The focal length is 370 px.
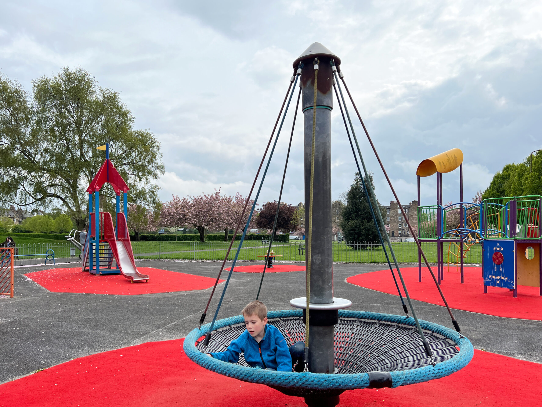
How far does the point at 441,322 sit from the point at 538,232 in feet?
17.3

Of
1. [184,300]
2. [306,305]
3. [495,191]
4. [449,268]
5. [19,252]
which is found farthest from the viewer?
[495,191]

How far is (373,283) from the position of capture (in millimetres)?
12211

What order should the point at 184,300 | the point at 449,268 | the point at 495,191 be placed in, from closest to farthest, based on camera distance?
the point at 184,300
the point at 449,268
the point at 495,191

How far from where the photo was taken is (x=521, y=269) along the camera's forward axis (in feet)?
34.2

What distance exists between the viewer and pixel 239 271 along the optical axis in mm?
16844

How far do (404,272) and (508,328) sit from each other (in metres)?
9.70

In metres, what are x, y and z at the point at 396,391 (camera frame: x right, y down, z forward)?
(1.27, 1.89, 3.76)

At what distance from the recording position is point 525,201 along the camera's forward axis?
9352 mm

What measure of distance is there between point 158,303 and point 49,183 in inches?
1044

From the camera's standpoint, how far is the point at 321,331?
266 centimetres

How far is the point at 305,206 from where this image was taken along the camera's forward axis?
316 cm

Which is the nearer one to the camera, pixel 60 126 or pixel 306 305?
pixel 306 305

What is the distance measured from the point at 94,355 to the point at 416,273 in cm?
1354

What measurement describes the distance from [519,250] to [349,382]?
10.8 meters

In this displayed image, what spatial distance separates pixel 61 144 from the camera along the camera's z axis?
1213 inches

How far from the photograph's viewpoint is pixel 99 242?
16469 mm

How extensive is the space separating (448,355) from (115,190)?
54.8 ft

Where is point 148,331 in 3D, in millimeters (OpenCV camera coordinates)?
(-2042, 2123, 6195)

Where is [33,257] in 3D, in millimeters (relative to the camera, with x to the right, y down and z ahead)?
(-16874, 3821, 26500)

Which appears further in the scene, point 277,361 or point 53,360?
point 53,360

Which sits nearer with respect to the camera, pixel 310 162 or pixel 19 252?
pixel 310 162

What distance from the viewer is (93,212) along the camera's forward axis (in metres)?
16.2
